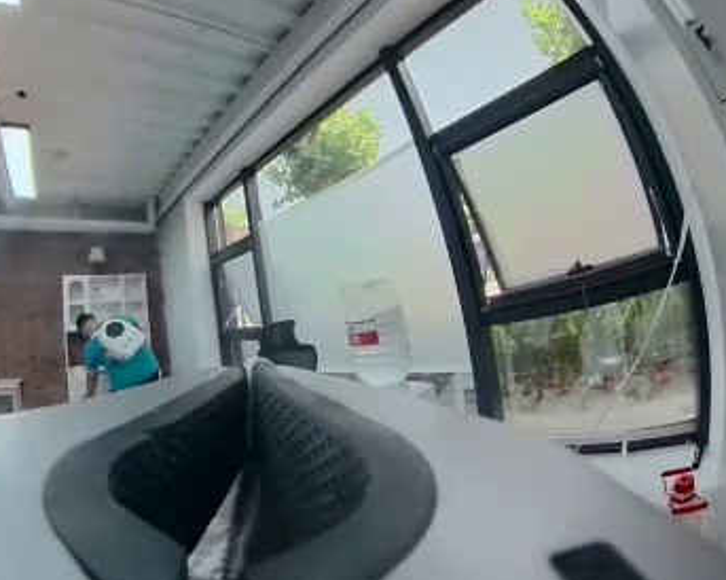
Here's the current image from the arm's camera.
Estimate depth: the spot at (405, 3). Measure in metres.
1.44
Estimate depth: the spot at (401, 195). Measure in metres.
2.06
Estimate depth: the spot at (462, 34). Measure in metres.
1.58
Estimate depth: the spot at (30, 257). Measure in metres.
2.70
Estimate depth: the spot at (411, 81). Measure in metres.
1.81
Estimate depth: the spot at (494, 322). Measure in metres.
1.70
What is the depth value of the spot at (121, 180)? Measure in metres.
3.00
